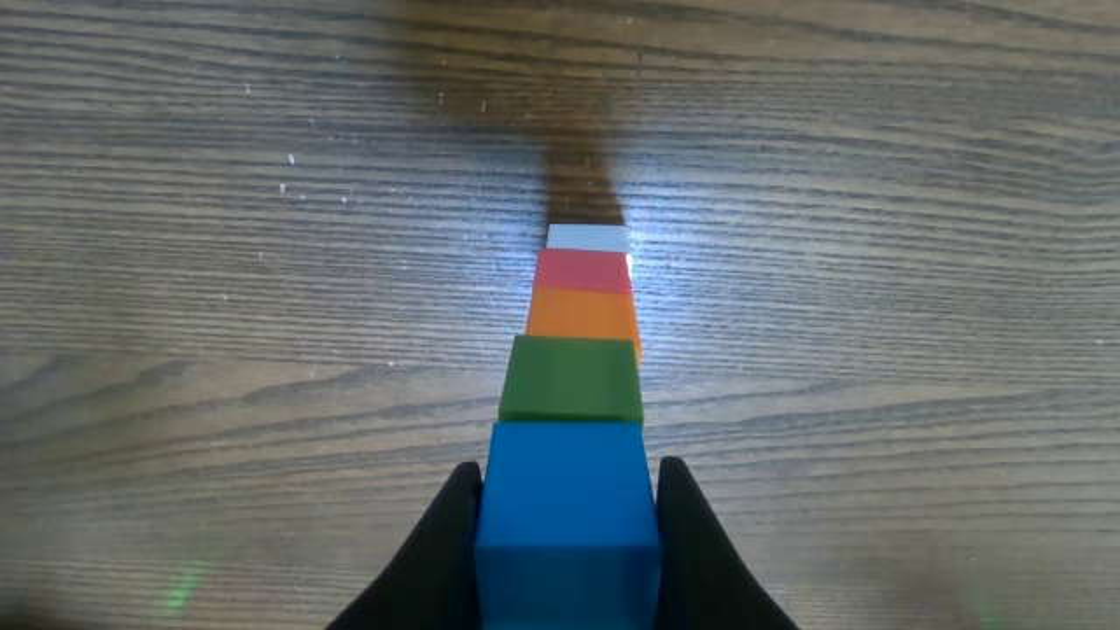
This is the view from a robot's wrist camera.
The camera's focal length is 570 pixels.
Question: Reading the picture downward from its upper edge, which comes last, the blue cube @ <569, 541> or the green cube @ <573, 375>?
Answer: the blue cube

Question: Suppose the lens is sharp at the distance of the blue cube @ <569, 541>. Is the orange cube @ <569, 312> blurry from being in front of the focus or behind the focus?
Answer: behind the focus

